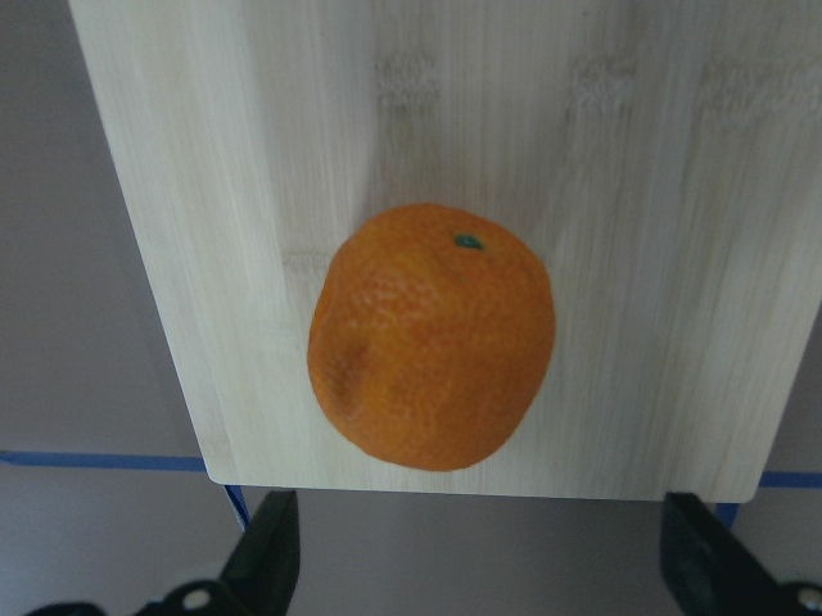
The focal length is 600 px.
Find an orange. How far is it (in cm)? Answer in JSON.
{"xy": [432, 334], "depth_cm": 15.9}
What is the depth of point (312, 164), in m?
0.190
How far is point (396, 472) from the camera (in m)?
0.259
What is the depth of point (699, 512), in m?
0.133
